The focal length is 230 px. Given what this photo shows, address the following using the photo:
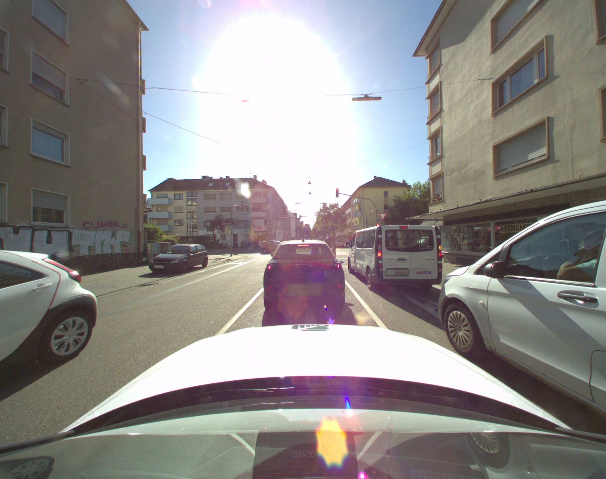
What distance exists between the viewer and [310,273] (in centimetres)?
462

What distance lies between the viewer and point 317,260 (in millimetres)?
4704

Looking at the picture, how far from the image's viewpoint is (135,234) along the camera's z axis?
14.2m

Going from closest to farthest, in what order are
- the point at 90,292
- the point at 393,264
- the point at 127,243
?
the point at 90,292, the point at 393,264, the point at 127,243

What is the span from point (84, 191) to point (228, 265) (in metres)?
7.90

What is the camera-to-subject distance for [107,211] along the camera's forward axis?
12261 millimetres

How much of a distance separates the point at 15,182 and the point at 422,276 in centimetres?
1456

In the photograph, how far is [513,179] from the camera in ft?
30.0

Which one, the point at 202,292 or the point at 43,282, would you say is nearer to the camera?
the point at 43,282

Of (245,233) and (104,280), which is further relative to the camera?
(245,233)

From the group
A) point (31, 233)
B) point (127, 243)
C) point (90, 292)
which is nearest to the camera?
point (90, 292)

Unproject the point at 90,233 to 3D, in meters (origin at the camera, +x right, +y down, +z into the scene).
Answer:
(-10.82, -0.23, 11.30)

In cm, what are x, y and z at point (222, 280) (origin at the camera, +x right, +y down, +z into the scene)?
(-330, 165, 889)

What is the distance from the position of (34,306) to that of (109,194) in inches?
504

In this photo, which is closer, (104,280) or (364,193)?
(104,280)

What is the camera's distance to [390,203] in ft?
153

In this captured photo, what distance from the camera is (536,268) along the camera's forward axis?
7.22 feet

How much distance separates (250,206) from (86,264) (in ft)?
148

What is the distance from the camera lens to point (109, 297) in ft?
12.1

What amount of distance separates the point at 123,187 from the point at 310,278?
571 inches

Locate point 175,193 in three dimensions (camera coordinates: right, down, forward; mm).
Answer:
(-27704, -9400, 47830)

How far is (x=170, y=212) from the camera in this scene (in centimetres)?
4739

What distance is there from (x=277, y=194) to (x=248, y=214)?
29.4 ft
